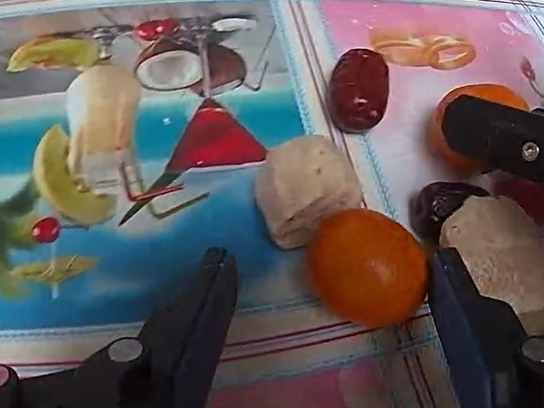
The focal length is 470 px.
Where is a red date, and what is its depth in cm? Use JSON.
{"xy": [360, 88], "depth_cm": 15.9}
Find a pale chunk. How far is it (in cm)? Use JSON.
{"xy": [307, 187], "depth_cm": 12.1}
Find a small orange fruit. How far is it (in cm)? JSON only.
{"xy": [368, 267], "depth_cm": 10.7}
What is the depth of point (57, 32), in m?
0.160
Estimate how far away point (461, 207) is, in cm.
13.4
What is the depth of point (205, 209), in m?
0.136
